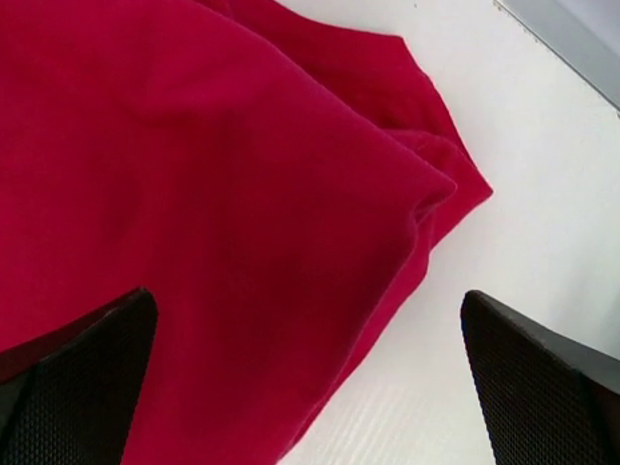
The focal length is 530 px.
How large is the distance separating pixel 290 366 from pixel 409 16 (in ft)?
0.532

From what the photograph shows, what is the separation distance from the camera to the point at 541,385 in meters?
0.096

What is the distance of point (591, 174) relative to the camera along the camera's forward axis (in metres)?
0.261

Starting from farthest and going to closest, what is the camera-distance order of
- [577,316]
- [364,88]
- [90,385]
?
1. [577,316]
2. [364,88]
3. [90,385]

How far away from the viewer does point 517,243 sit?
0.252 meters

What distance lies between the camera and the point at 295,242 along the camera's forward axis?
160mm

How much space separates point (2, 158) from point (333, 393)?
6.21 inches

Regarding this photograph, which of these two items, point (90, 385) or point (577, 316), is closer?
point (90, 385)

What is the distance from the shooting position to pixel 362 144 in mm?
149

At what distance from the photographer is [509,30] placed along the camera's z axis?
246 mm

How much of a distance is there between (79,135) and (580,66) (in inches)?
9.26

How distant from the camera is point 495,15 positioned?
0.244 metres

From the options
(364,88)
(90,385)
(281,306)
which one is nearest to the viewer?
(90,385)

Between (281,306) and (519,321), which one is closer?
(519,321)

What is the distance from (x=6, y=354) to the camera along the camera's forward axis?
9.6 cm

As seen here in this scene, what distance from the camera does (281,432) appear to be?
0.557ft

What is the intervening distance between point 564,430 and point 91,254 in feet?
0.487

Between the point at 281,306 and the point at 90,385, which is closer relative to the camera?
the point at 90,385

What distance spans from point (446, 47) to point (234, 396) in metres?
0.176

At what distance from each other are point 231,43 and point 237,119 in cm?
2.3

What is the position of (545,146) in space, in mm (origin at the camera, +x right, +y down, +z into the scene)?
(115, -42, 254)

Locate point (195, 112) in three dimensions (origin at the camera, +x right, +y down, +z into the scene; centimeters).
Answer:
(-3.5, -3.7, 16.2)

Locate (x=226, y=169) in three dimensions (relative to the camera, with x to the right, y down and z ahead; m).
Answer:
(-0.026, -0.020, 0.164)
